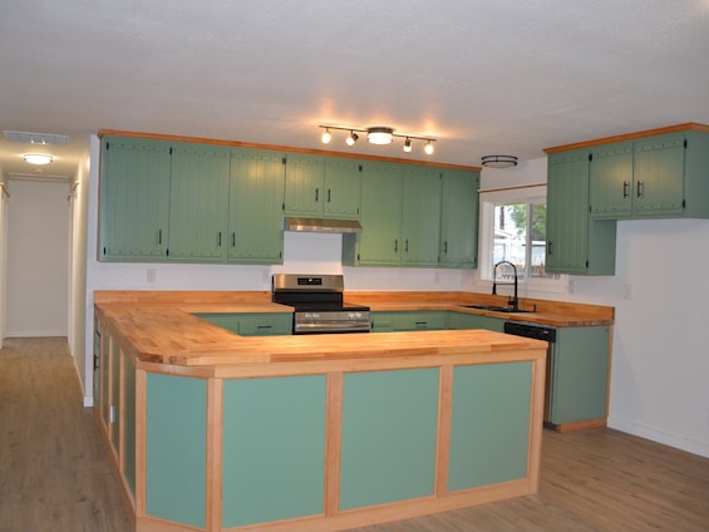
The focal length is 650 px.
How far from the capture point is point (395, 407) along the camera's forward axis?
326 cm

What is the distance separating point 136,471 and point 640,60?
10.2ft

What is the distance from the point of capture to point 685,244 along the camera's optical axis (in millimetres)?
4884

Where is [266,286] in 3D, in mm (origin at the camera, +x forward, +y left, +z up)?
(6183, 845, -199)

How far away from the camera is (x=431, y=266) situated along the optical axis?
6.70 meters

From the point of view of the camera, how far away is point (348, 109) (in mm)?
4266

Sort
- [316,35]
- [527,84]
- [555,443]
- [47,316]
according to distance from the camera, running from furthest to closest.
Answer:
[47,316] → [555,443] → [527,84] → [316,35]

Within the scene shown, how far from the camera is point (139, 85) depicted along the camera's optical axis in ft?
12.4

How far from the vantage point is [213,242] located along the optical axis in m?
5.70

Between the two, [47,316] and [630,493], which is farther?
[47,316]

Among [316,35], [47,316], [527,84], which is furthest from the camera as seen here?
[47,316]

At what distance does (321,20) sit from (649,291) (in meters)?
3.68

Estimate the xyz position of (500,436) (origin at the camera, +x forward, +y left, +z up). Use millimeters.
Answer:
(3578, -803, -938)

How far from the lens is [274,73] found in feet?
11.4

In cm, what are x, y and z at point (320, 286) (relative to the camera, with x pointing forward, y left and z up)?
(642, 34, -21)

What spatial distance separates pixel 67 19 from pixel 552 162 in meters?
4.17

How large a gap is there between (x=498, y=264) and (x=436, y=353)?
3589 mm

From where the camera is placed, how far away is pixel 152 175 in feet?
17.9

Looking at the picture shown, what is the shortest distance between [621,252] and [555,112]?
1.71 metres

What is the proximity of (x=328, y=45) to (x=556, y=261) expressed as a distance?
3.37 metres

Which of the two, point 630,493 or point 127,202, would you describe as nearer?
point 630,493

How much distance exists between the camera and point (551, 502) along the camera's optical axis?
143 inches

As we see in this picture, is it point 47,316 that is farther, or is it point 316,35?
point 47,316
